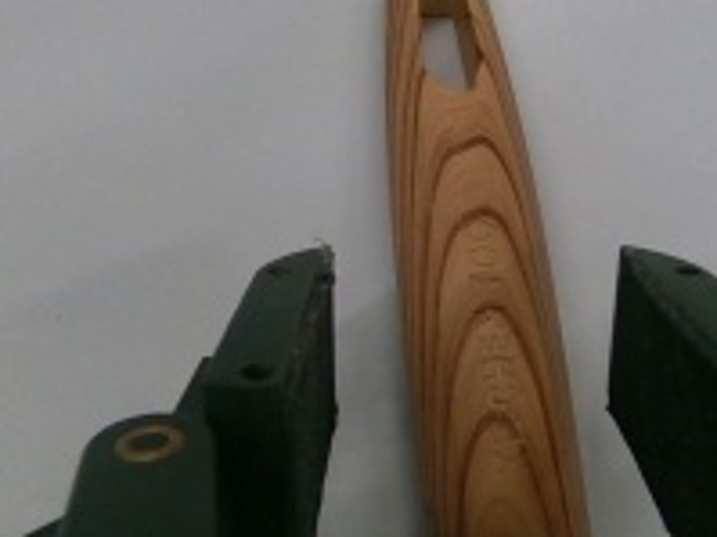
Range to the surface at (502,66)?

0.128 metres.

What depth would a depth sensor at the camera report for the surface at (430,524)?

0.108 metres.

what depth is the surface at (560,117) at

0.134 metres.

